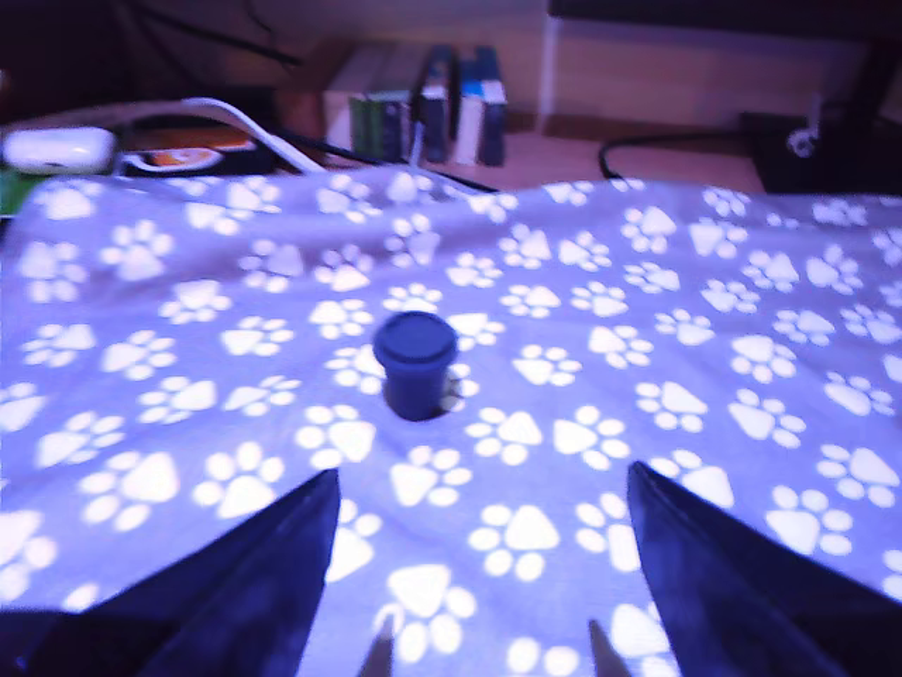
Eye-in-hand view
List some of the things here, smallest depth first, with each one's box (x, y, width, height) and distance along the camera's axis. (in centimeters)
1. dark blue jar: [373, 312, 85, 108]; 25.6 cm
2. paw print blanket: [0, 168, 902, 509]; 30.7 cm
3. white cable: [182, 97, 144, 76]; 44.3 cm
4. book: [275, 38, 79, 103]; 45.5 cm
5. book: [368, 42, 63, 120]; 46.1 cm
6. book: [348, 96, 24, 61]; 46.2 cm
7. black cable: [272, 128, 226, 65]; 46.2 cm
8. book: [417, 45, 42, 117]; 47.1 cm
9. book: [454, 59, 31, 106]; 48.1 cm
10. book: [323, 42, 67, 110]; 48.7 cm
11. book: [476, 47, 31, 119]; 49.3 cm
12. white cable: [786, 93, 37, 65]; 50.1 cm
13. black cable: [124, 0, 178, 66]; 50.2 cm
14. black cable: [125, 3, 81, 86]; 51.1 cm
15. black cable: [598, 131, 148, 50]; 53.2 cm
16. white cable: [536, 16, 25, 117]; 55.5 cm

